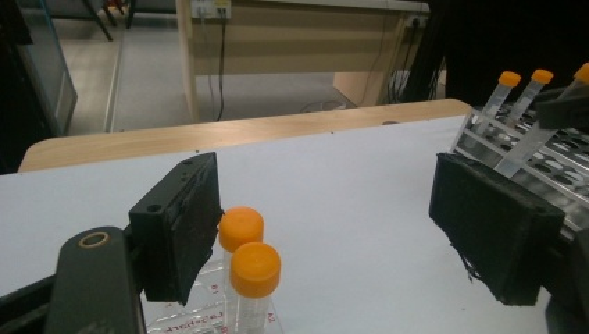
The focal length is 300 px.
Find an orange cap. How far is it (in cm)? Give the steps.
Location: (254, 276)
Edge pixels: (254, 242), (254, 298)
Size in the image = 298 − 242 = 56 px
Real size ≈ 2.2 cm
Depth = focal length × real size / size in the image = 300 × 2.2 / 56 = 11.8 cm
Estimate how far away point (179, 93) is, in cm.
207.0
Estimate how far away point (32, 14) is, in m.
1.213
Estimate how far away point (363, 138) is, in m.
0.458
